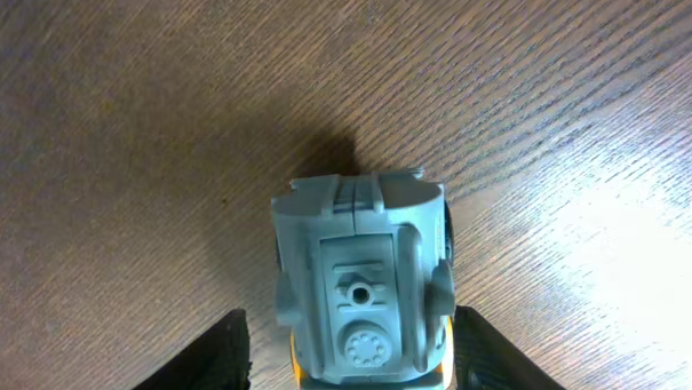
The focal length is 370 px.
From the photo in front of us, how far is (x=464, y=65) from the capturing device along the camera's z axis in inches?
5.57

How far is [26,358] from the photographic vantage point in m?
0.184

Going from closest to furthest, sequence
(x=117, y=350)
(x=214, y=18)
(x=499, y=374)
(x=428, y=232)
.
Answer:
(x=499, y=374) < (x=428, y=232) < (x=214, y=18) < (x=117, y=350)

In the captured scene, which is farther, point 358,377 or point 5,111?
point 5,111

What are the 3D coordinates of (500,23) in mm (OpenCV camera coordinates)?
(57, -64, 137)

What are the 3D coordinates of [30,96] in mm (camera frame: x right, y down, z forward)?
(-131, -41, 150)

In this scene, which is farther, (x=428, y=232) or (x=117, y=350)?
(x=117, y=350)

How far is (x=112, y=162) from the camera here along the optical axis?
156mm

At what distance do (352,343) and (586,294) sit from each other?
0.127 meters

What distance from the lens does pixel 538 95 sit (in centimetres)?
14.4

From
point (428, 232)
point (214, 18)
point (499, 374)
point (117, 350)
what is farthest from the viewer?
point (117, 350)

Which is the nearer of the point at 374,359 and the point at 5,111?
the point at 374,359

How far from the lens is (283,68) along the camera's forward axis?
0.472 ft

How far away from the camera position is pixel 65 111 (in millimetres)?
151

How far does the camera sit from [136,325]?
0.581 feet

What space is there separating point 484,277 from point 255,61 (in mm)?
132

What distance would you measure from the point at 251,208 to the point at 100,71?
8.2 centimetres

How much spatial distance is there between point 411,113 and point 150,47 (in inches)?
4.17

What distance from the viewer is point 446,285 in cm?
9.6

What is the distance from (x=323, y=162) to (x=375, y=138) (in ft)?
0.077

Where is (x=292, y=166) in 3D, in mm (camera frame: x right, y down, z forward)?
(-22, -12, 154)

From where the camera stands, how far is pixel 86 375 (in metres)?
0.186

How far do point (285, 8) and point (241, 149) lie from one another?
57 millimetres
